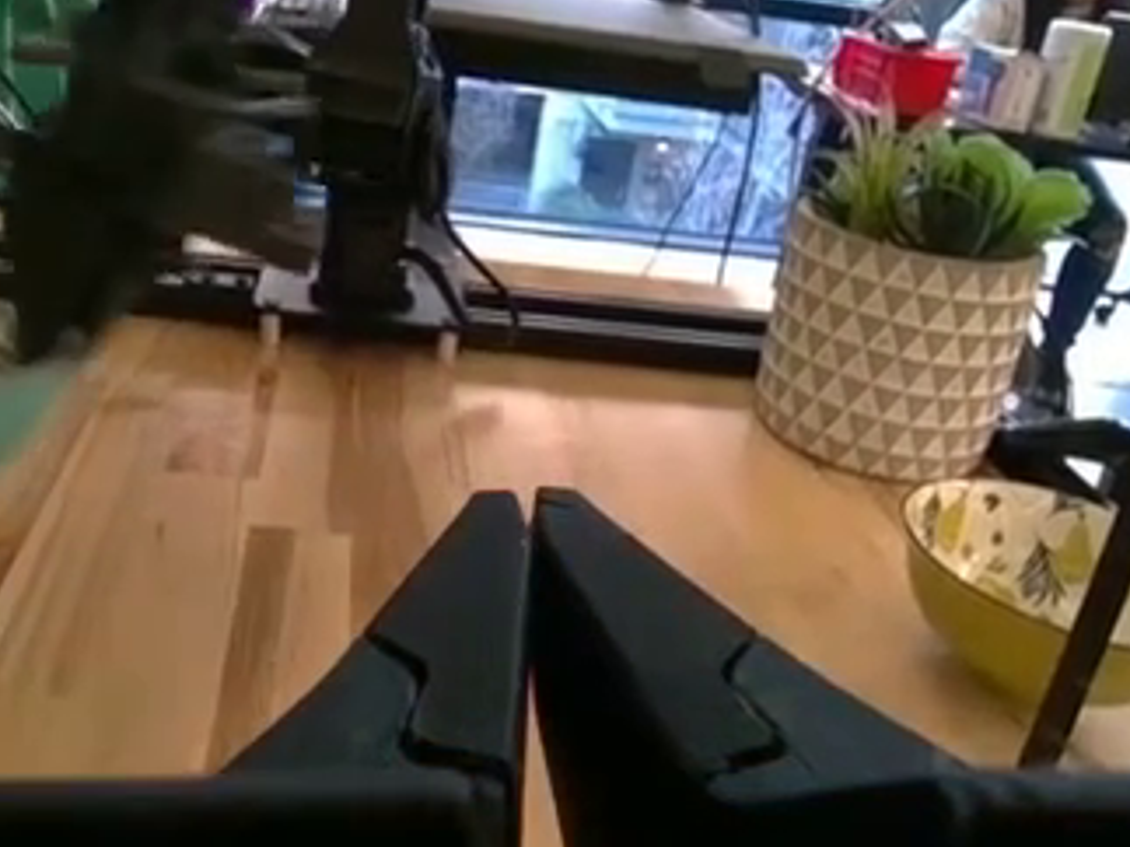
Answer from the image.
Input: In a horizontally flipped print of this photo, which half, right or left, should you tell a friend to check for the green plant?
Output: left
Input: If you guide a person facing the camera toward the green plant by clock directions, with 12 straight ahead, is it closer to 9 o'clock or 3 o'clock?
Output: 9 o'clock
